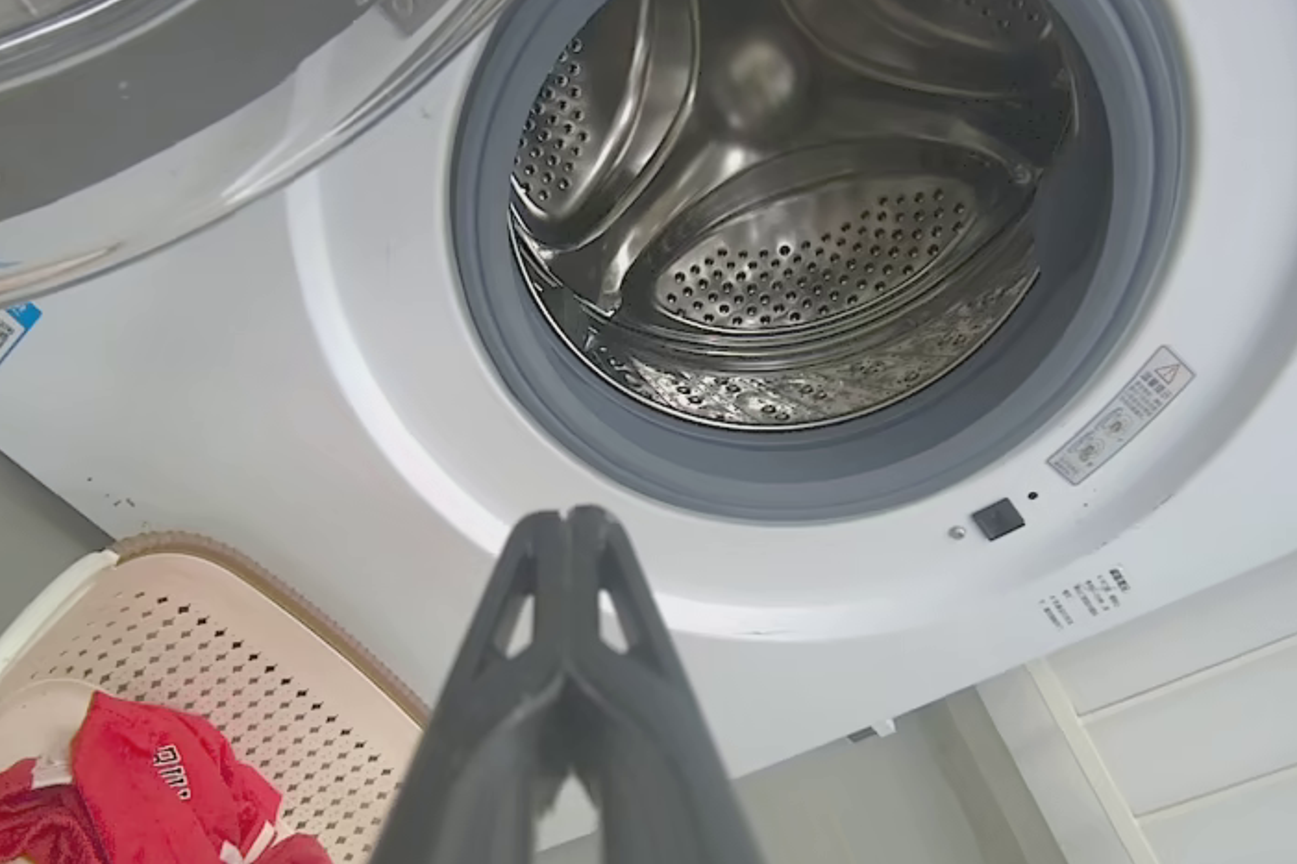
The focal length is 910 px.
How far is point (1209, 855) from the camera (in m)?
1.716
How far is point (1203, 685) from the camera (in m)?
1.747
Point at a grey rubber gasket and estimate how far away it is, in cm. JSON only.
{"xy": [850, 469], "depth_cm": 52.4}
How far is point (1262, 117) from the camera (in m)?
0.382
